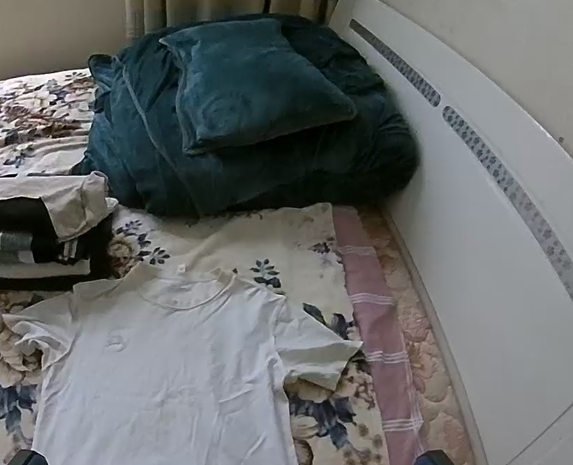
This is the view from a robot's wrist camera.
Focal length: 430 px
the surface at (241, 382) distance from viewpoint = 72.4 centimetres
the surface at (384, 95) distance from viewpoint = 116.3 centimetres
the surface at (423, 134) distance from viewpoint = 109.3 centimetres
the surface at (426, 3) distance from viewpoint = 114.0 centimetres
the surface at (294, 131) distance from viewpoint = 100.2 centimetres
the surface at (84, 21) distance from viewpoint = 165.1 centimetres
